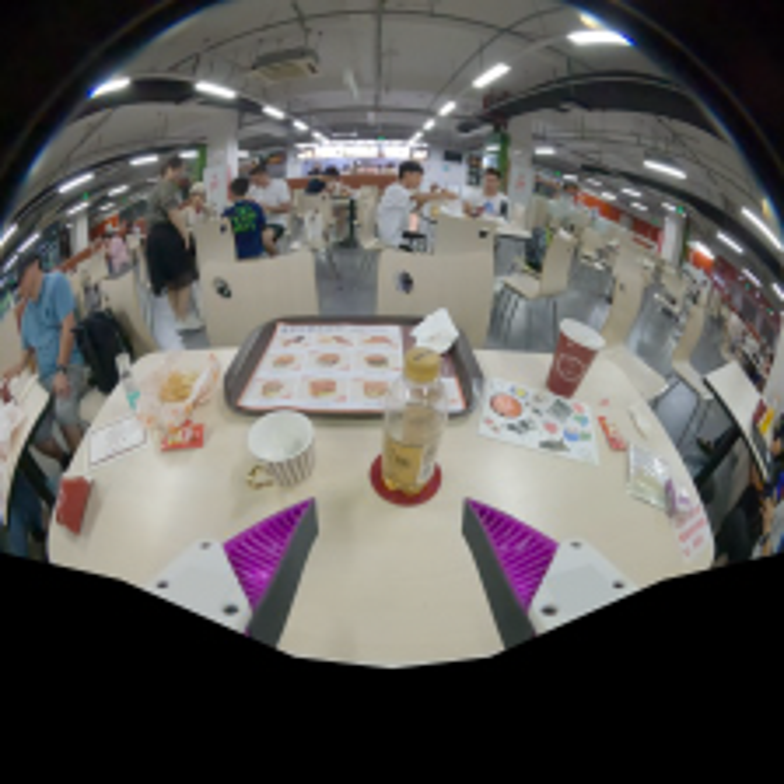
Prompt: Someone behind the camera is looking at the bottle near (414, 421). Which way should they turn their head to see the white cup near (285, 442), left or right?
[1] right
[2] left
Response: 2

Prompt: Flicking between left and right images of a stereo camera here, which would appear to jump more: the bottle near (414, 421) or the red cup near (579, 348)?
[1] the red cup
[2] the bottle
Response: 2

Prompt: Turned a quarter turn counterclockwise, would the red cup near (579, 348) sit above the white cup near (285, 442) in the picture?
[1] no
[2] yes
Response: 2

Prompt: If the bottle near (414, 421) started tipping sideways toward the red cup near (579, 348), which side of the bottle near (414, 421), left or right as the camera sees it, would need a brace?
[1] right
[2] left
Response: 1

